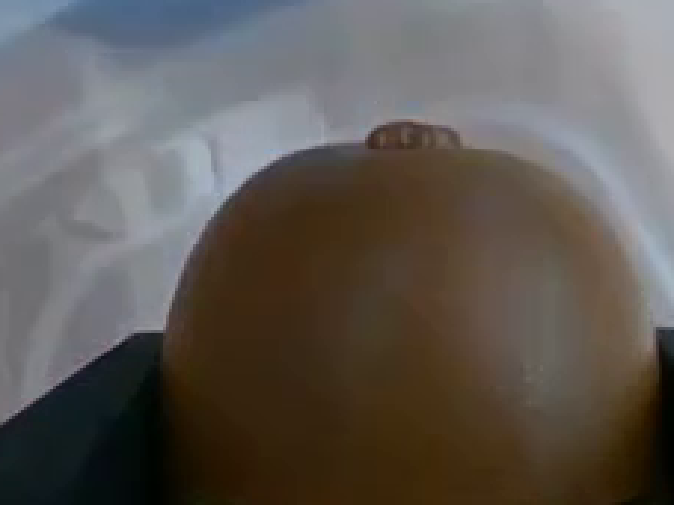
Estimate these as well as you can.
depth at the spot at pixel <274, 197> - 92 mm.
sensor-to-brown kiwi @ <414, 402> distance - 81 mm.
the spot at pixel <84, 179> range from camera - 157 mm.
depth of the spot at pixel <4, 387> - 158 mm.
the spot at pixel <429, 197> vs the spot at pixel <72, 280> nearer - The spot at pixel <429, 197>.
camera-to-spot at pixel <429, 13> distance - 154 mm.
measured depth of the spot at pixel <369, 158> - 93 mm.
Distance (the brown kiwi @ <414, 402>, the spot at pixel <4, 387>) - 98 mm.
